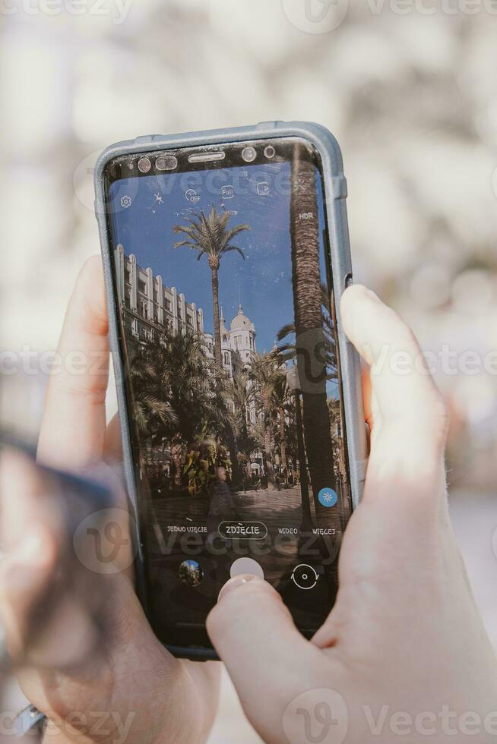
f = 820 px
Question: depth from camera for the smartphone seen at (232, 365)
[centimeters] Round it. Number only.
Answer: 24

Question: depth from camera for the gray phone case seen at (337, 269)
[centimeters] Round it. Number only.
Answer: 23

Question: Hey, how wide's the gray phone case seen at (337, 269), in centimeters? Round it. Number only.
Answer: 6

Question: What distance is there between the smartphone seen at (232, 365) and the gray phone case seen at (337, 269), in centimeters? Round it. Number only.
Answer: 4

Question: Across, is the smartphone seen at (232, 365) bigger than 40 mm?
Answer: yes

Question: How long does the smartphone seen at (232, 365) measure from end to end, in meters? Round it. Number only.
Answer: 0.16

